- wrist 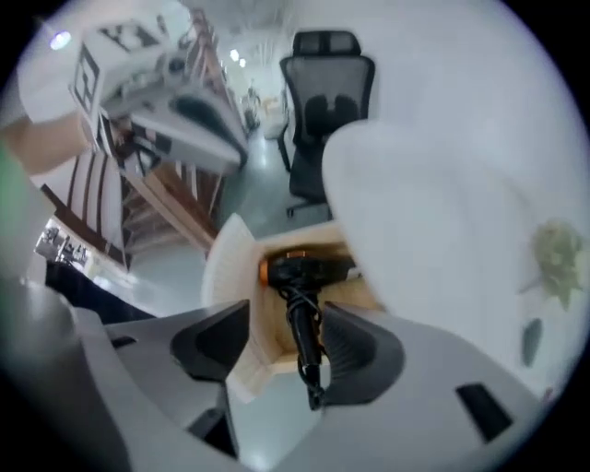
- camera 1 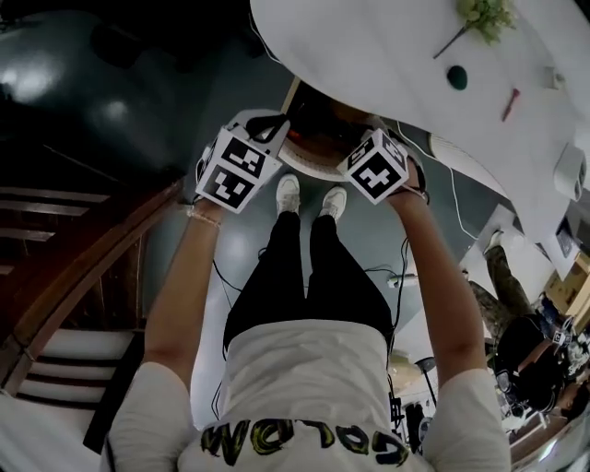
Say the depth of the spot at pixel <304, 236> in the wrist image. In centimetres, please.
Roughly 28.2 cm

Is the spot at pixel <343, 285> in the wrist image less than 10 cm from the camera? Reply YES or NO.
NO

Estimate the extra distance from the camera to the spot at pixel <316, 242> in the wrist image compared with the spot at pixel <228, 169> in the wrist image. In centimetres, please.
Roughly 18.1 cm

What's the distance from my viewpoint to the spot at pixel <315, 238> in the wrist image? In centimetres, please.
Roughly 28.6 cm

